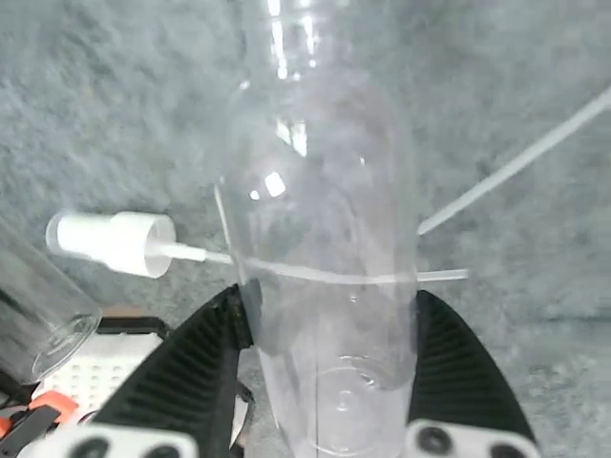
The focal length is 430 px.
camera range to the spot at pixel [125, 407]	8.3 centimetres
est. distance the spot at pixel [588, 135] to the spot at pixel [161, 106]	13.5 centimetres
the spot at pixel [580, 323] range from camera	17.1 centimetres
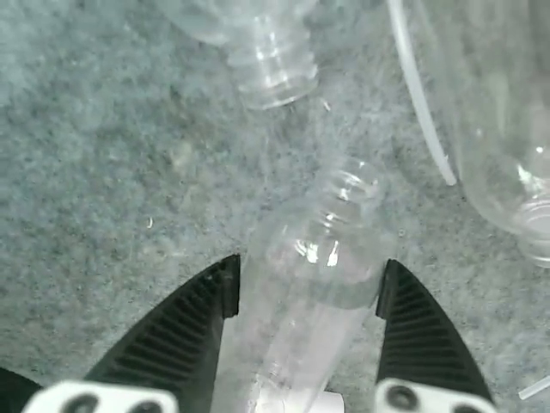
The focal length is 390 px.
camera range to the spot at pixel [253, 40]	11.3 centimetres
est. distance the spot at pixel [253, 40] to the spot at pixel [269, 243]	6.6 centimetres
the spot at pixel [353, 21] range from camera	11.3 centimetres
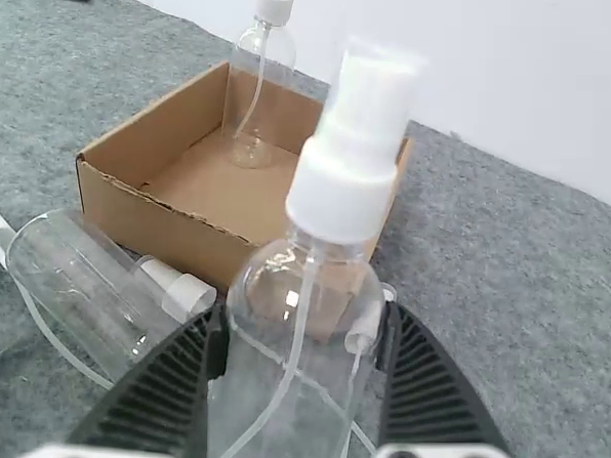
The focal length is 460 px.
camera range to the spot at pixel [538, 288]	32.4 centimetres
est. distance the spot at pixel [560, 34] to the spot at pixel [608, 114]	8.0 centimetres
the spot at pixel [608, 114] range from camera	38.8 centimetres
